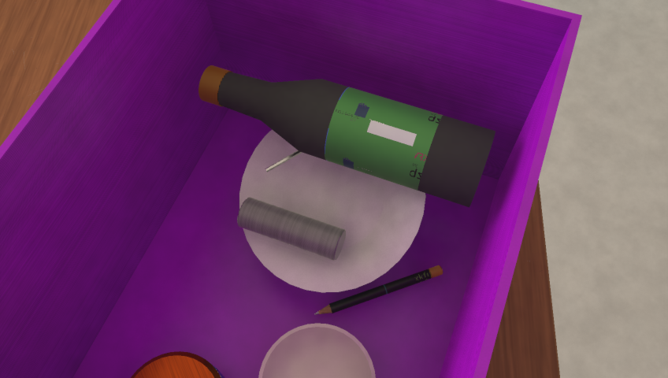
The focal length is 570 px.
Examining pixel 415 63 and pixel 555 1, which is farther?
pixel 555 1

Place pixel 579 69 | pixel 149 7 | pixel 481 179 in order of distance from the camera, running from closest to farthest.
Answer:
pixel 149 7 < pixel 481 179 < pixel 579 69

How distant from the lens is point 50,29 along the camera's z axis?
680 millimetres

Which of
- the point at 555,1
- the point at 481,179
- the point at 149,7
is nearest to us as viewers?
the point at 149,7

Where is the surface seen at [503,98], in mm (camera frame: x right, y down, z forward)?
(136, -72, 460)

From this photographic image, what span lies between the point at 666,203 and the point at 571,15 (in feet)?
3.747

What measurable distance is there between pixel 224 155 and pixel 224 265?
4.72 inches

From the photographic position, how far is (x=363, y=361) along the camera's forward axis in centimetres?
46.7

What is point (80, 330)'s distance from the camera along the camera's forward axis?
47.7cm

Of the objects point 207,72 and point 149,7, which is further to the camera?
point 207,72

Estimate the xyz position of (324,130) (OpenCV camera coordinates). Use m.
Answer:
(-0.007, -0.043, 0.423)

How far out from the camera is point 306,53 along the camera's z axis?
50.7 cm

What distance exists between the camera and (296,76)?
544mm

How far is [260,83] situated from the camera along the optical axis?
17.83 inches

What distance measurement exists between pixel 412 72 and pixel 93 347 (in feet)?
1.190

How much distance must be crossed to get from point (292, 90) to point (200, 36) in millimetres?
129

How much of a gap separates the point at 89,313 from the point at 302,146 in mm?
231

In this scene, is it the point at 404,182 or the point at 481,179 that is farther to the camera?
the point at 481,179

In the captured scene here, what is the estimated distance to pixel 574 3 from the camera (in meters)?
1.620

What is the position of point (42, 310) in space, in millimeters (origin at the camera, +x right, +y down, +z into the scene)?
(-214, 89, 419)

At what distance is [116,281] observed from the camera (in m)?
0.507

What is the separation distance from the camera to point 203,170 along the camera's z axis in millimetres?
579

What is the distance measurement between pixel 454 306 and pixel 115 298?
0.992 ft
